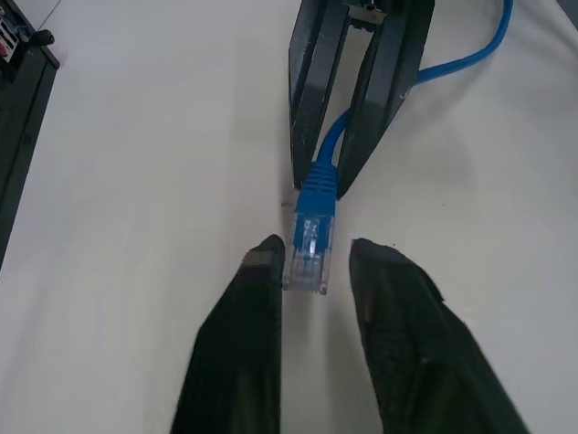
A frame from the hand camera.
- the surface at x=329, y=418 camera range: 11.7 cm
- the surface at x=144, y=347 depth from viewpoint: 13.9 cm
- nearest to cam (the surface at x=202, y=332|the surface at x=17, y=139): The surface at x=202, y=332
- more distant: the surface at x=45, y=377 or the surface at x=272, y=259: The surface at x=45, y=377
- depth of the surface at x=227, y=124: 20.2 cm
